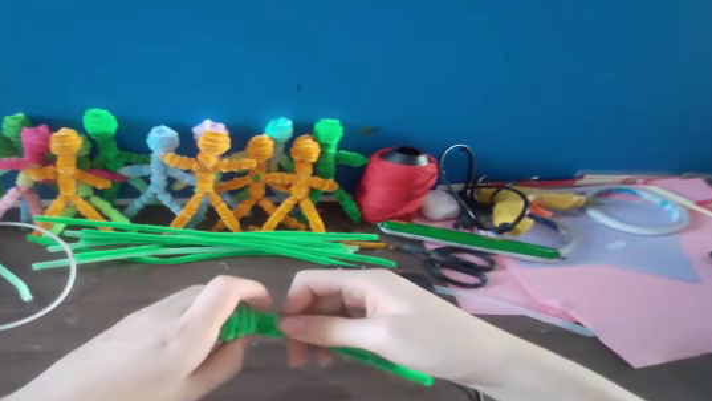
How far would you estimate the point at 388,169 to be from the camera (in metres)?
0.426

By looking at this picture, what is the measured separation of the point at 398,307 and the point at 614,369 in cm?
23.5

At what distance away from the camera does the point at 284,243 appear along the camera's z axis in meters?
0.387

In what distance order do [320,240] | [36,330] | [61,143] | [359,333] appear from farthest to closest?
[320,240] → [61,143] → [36,330] → [359,333]

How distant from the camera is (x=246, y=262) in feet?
1.202

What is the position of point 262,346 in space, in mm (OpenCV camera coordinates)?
(-46, 99, 203)

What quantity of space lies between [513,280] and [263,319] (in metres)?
0.279

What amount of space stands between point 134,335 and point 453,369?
5.68 inches

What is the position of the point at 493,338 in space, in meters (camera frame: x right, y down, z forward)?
(0.059, 0.082, 0.204)

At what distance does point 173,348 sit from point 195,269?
0.199 meters

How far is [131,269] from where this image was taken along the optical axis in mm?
329

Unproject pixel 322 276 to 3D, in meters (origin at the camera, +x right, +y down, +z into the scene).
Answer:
(-0.017, 0.053, 0.224)

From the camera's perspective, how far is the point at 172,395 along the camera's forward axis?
15.6 centimetres

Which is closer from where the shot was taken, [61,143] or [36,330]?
[36,330]

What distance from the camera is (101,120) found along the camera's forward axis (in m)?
0.337

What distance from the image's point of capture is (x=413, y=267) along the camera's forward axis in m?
0.409

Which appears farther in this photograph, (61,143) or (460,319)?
(61,143)

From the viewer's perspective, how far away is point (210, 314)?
0.566 feet

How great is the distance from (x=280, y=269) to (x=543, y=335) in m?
0.215

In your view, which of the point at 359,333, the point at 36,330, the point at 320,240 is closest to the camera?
the point at 359,333

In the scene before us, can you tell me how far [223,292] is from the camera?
0.179 m

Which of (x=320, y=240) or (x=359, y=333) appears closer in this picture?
(x=359, y=333)

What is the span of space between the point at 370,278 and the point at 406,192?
0.752ft
